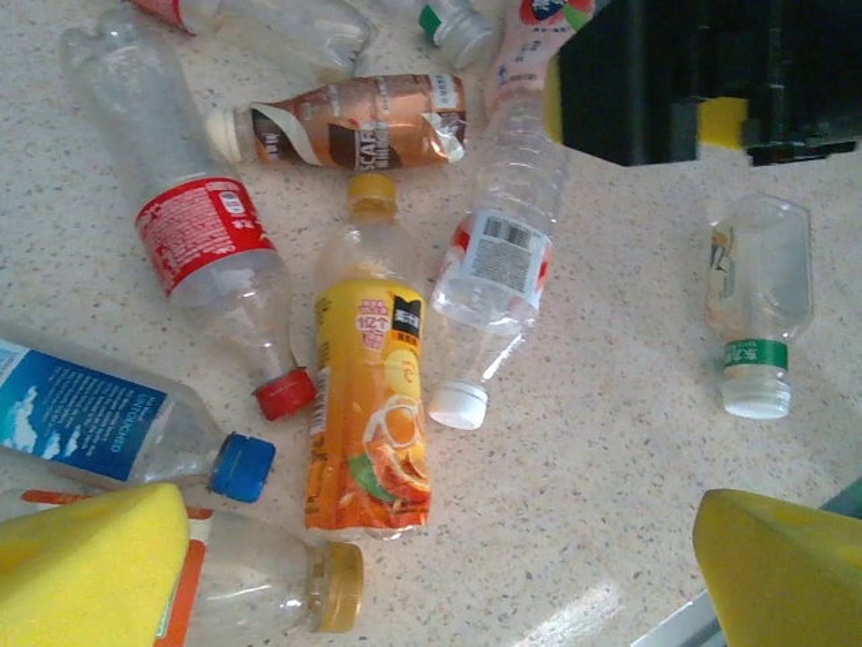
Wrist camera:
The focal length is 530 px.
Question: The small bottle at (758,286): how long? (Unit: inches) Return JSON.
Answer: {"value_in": 6.5}

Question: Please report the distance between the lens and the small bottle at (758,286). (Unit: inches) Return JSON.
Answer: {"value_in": 14.5}

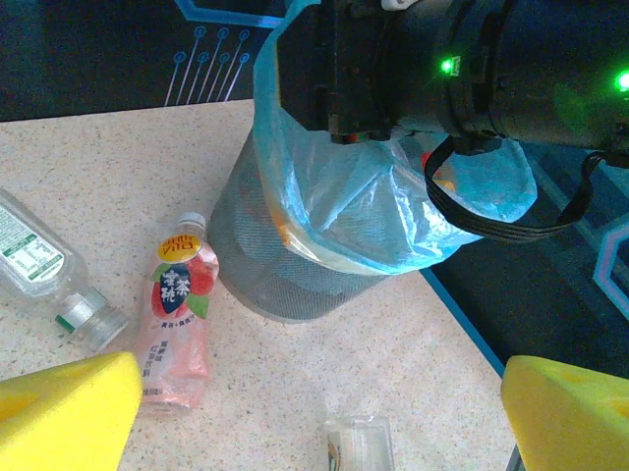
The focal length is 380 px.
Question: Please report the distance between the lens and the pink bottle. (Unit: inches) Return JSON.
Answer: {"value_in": 13.0}

